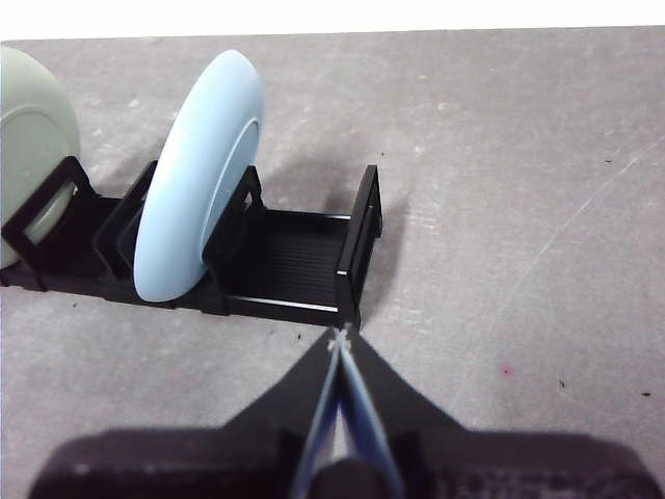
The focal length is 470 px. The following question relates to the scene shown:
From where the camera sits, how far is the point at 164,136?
59.7 centimetres

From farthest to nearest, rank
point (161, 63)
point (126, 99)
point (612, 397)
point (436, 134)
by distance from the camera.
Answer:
point (161, 63), point (126, 99), point (436, 134), point (612, 397)

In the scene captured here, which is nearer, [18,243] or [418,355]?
[418,355]

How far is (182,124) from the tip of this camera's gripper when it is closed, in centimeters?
18.7

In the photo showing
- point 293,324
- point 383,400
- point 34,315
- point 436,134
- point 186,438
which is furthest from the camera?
point 436,134

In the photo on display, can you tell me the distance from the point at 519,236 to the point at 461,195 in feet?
0.236

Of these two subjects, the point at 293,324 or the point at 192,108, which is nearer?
the point at 192,108

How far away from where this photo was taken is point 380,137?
0.542m

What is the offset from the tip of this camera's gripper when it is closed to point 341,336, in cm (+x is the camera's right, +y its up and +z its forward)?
(0.0, 0.3, -1.0)

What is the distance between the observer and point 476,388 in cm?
33.4

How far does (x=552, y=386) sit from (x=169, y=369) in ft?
0.943

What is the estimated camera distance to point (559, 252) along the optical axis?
402mm

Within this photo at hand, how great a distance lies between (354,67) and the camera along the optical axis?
65.4 cm

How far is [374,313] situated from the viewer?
386 millimetres

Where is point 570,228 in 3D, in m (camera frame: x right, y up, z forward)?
(0.204, 0.018, 0.418)

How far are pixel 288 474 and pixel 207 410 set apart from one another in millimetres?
313

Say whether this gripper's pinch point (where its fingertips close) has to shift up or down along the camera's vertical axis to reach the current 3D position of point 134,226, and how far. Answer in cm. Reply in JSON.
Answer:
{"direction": "up", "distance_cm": 4.4}

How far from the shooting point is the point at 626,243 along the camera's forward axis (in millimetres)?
399

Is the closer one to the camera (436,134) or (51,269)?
(51,269)

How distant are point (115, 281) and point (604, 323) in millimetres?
397

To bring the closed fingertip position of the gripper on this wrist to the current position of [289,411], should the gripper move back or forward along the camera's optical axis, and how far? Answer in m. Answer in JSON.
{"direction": "back", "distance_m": 0.050}

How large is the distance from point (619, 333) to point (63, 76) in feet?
2.709

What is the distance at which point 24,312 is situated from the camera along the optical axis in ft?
1.420

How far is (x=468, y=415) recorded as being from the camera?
0.323 m

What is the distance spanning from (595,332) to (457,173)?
0.206 m

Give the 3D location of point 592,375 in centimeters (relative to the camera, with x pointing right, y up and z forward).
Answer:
(17.6, -8.9, 32.9)

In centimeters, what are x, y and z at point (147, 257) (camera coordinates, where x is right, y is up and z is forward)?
(-11.9, -0.6, 28.9)
